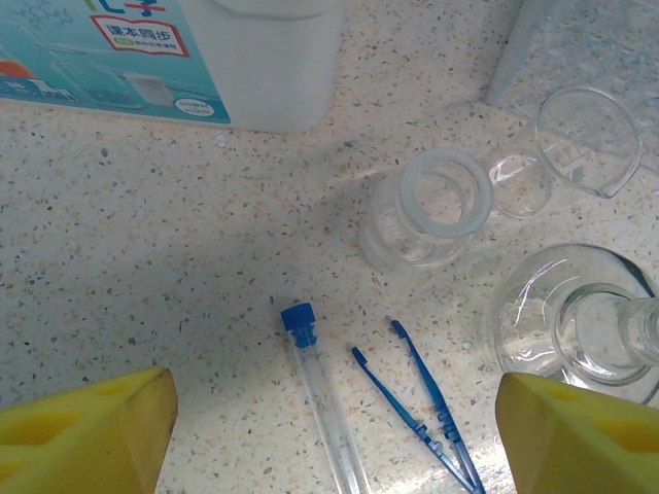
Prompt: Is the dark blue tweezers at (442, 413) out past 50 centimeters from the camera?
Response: no

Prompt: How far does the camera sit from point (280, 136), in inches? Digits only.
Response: 9.0

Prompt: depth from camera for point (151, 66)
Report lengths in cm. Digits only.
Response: 16.2

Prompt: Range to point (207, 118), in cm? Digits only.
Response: 20.8

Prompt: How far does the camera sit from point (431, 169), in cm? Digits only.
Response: 14.7

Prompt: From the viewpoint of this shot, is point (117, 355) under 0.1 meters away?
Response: no

